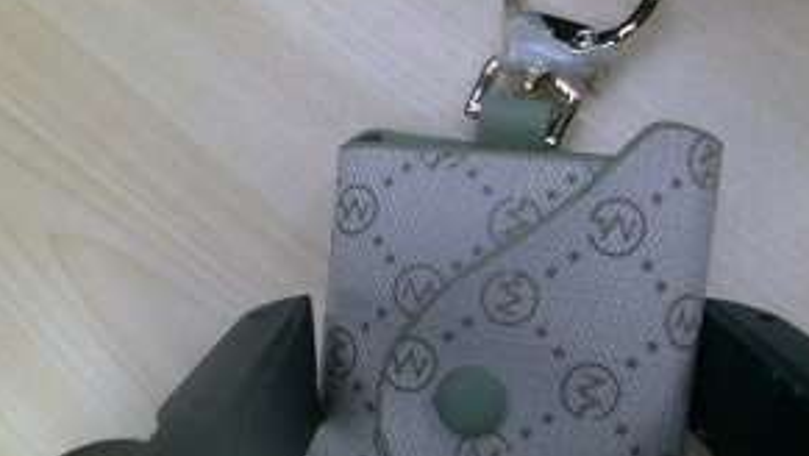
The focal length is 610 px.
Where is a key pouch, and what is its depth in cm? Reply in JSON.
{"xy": [521, 257], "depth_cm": 9.0}
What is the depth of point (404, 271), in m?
0.097
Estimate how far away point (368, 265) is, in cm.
10.0
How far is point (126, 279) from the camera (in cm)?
13.3
